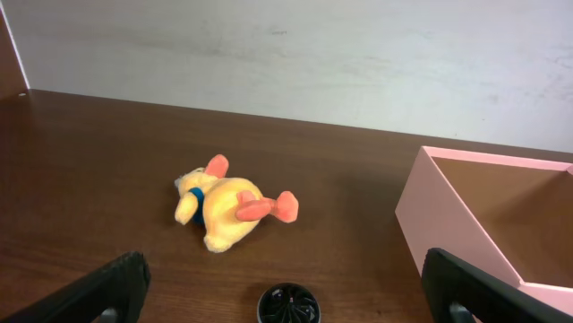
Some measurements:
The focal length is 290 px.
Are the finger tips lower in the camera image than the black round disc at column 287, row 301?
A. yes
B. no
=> B.
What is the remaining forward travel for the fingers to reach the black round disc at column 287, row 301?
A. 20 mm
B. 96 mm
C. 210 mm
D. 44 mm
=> B.
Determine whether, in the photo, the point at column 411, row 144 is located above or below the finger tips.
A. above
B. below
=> A.
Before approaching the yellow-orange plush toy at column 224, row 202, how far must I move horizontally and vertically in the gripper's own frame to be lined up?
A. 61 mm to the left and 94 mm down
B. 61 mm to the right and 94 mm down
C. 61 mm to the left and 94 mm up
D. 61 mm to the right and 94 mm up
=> A.
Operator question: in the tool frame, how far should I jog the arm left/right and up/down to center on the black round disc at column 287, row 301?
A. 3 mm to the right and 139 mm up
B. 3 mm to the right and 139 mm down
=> B.
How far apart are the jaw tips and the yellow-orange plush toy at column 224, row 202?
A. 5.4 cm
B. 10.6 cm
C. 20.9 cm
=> C.
